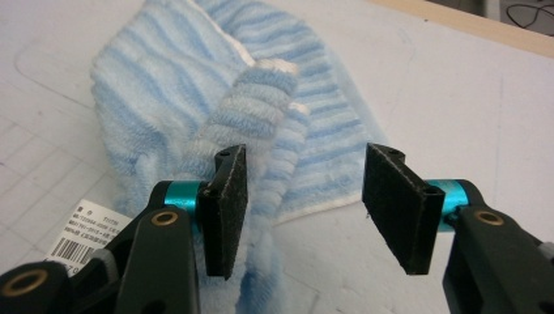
Of the surface at [28, 246] and the surface at [375, 128], the camera is farther from the surface at [375, 128].
Relative to the camera, the surface at [416, 259] sits at a depth of 7.4cm.
In this image, the depth of the surface at [101, 196] is roughly 15.8cm.
